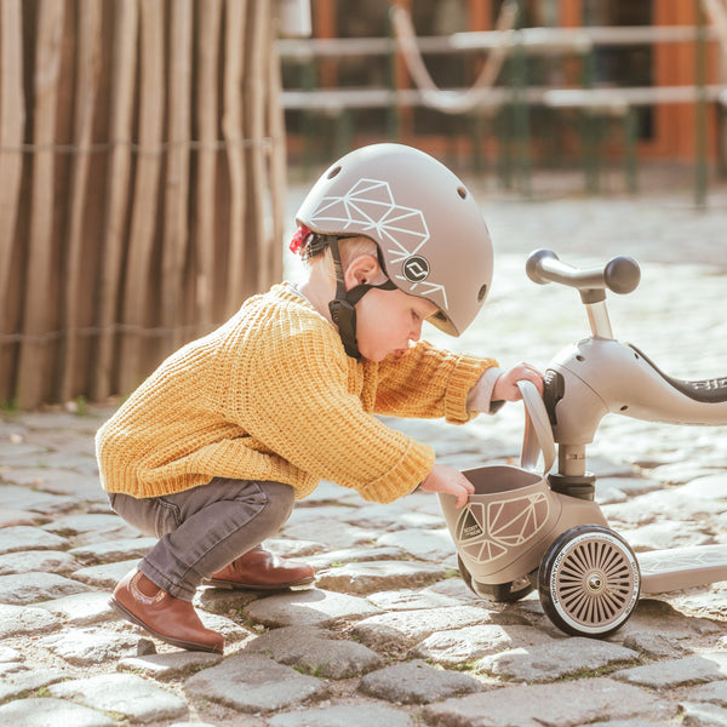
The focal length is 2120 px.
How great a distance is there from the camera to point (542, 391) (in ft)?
14.7

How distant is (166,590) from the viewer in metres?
4.21

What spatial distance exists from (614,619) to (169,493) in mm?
948

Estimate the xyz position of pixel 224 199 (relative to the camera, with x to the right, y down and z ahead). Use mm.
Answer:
(-537, -636, 8210)

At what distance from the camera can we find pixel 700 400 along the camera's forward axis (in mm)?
4460

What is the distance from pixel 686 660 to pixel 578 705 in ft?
1.40

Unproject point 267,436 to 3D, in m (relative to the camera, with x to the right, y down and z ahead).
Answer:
(-0.19, 0.15, 4.21)

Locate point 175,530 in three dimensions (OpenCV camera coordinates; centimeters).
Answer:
(-39, 34, 436)

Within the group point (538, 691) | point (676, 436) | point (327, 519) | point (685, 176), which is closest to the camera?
point (538, 691)

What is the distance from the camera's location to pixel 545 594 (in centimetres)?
424

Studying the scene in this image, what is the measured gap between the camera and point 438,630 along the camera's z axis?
4.36 metres

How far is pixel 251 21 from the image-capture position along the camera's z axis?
8.19 m

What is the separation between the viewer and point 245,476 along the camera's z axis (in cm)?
424

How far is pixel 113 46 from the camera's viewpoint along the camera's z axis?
768 centimetres

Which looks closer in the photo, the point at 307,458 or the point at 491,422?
the point at 307,458

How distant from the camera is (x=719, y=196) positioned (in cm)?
1813

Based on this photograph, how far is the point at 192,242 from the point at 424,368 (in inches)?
131

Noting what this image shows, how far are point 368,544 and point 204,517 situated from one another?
1.20 m

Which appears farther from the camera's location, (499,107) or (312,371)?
(499,107)

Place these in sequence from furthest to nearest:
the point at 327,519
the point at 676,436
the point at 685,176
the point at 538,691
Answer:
the point at 685,176, the point at 676,436, the point at 327,519, the point at 538,691

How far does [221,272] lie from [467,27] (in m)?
16.7

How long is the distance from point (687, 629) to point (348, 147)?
1626 centimetres
